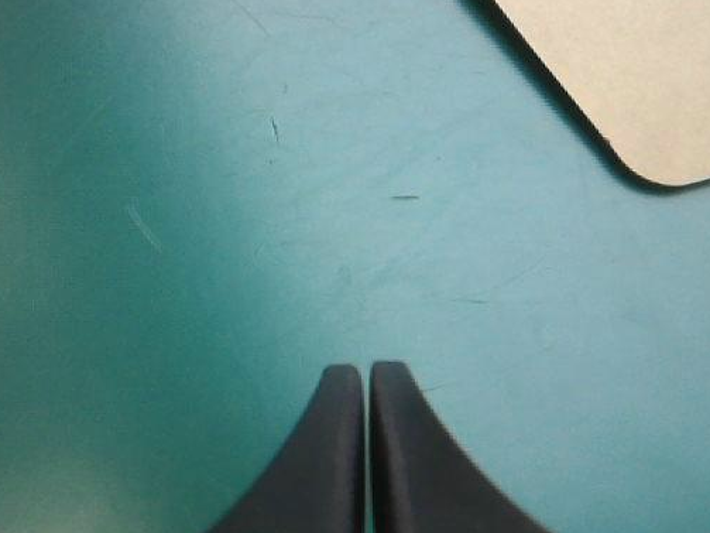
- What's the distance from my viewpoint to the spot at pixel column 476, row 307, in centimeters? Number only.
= 22.3
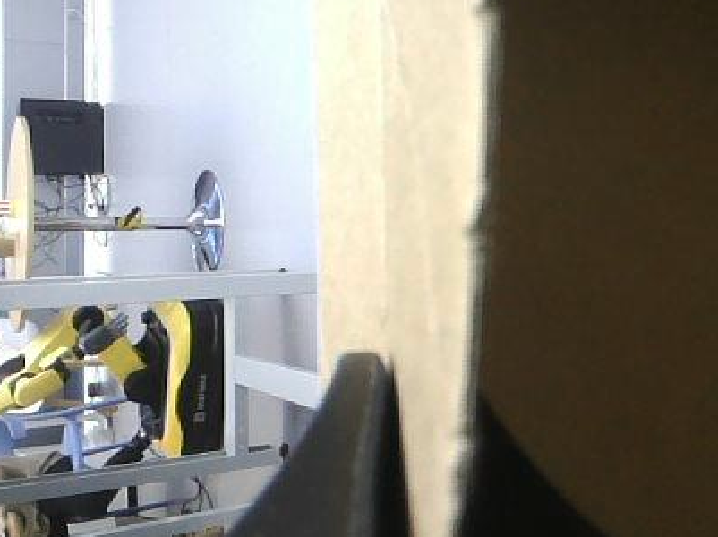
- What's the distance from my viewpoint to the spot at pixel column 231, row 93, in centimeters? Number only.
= 292.0
